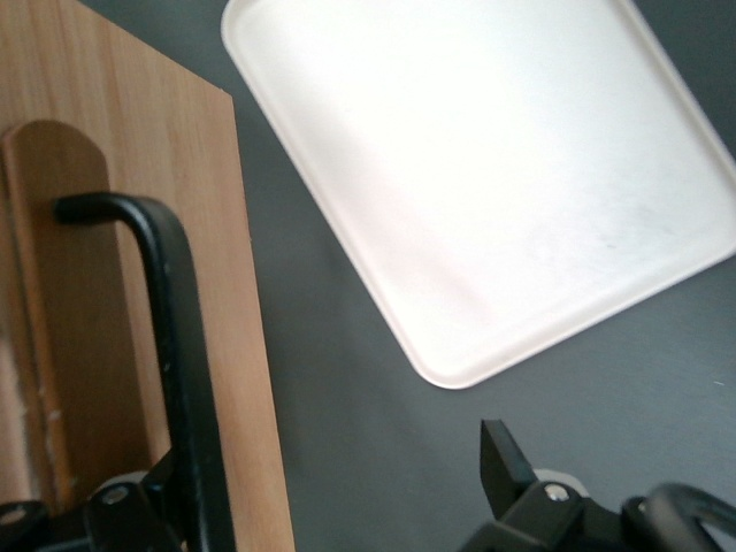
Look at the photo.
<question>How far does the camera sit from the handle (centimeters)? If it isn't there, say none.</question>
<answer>Looks like 11.3 cm.</answer>
